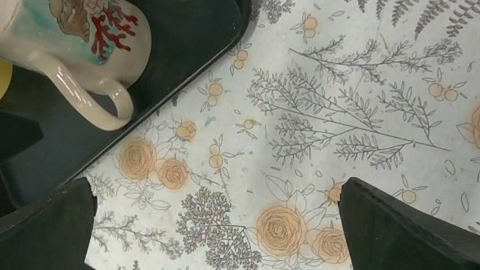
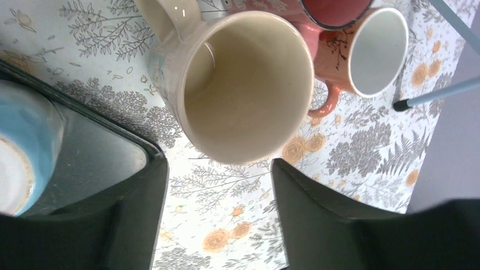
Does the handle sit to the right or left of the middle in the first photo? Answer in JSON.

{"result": "left"}

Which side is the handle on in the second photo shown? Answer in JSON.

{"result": "right"}

